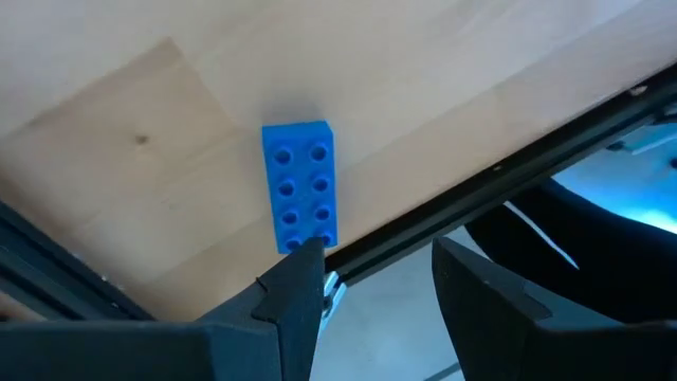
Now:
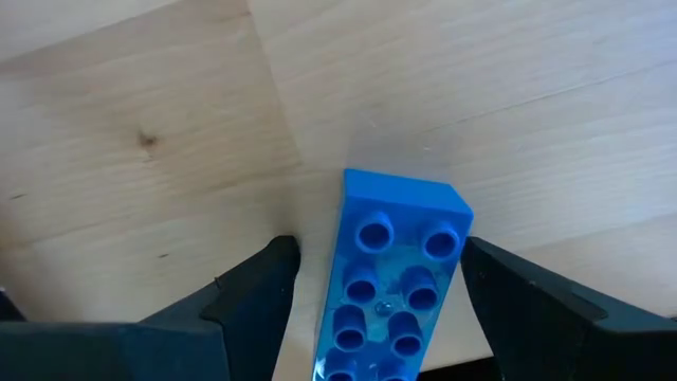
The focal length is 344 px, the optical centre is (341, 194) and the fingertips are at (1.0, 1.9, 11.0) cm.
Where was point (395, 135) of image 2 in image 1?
[284, 98]
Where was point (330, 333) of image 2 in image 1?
[278, 217]
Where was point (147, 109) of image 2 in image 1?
[136, 120]
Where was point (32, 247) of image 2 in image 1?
[87, 222]
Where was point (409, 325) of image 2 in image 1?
[319, 202]
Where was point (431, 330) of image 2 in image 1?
[333, 201]
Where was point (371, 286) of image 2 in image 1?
[291, 185]
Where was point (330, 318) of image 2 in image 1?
[276, 208]
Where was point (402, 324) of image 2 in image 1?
[315, 203]
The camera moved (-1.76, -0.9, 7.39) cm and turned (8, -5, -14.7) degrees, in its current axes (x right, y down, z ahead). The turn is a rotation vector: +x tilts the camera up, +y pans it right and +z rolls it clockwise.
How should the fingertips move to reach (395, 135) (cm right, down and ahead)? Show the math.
Same point in image 1: (284, 98)
Lens distortion: small
Without the rotation = (284, 98) rotated by (-8, 5, 14.7) degrees = (335, 141)
Disparity in x = 335 − 395 = -60 px
Pixels from centre = 335 − 341 = -6 px
Depth = (focal length × move right − pixels from centre × move ahead) / disparity = (344 × (-1.76) − (-6) × 7.39) / (-60) = (-605.44 − (-44.34)) / (-60) = -561.1 / (-60) = 9.4 cm
Right of the camera = (x − centre x) × depth / focal length = (395 − 341) × 9.4 / 344 = 1.5 cm
Down from the camera = (y − centre y) × depth / focal length = (135 − 194) × 9.4 / 344 = -1.6 cm
From the fingertips = (right, down, depth) − fingertips = (1.5, -1.6, 9.4) − (1.0, 1.9, 11.0) = (0.5, -3.5, -1.6) cm
Would closing now pinch that exact spot? no
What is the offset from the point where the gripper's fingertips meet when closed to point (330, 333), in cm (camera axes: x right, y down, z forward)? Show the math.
Same point in image 1: (278, 217)
Lens distortion: small
Without the rotation = (278, 217) rotated by (-8, 5, 14.7) degrees = (298, 252)
Disparity in y = 252 − 333 = -81 px
Pixels from centre = 252 − 194 = 58 px
Depth = (focal length × move down − pixels from centre × move ahead) / disparity = (344 × (-0.9) − 58 × 7.39) / (-81) = (-309.6 − 428.62) / (-81) = -738.22 / (-81) = 9.1 cm
Right of the camera = (x − centre x) × depth / focal length = (330 − 341) × 9.1 / 344 = -0.3 cm
Down from the camera = (y − centre y) × depth / focal length = (333 − 194) × 9.1 / 344 = 3.7 cm
From the fingertips = (right, down, depth) − fingertips = (-0.3, 3.7, 9.1) − (1.0, 1.9, 11.0) = (-1.3, 1.8, -1.9) cm
Would closing now pinch that exact spot? maybe
